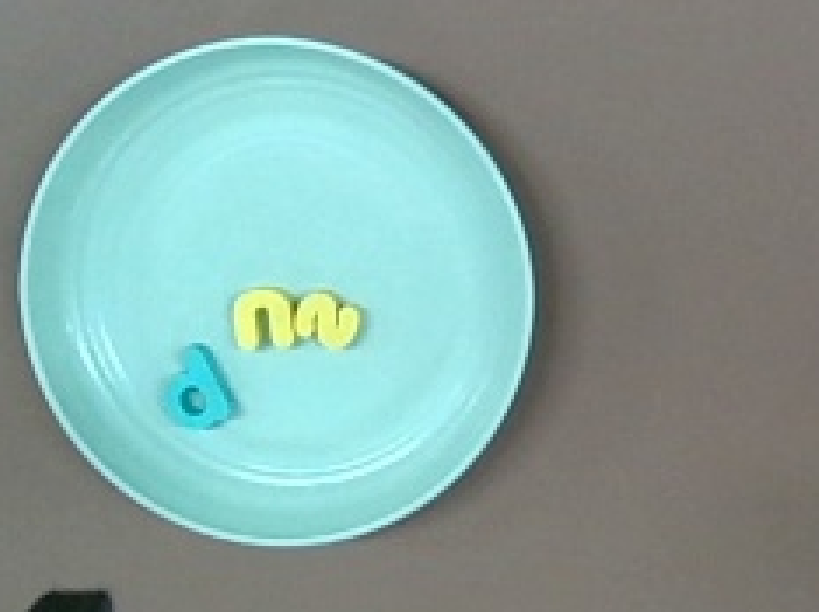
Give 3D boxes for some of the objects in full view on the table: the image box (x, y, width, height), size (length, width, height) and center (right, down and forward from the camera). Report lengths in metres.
- turquoise plate: [21, 38, 515, 508], [0.195, 0.194, 0.021], [-0.049, -0.007, 0.550] m

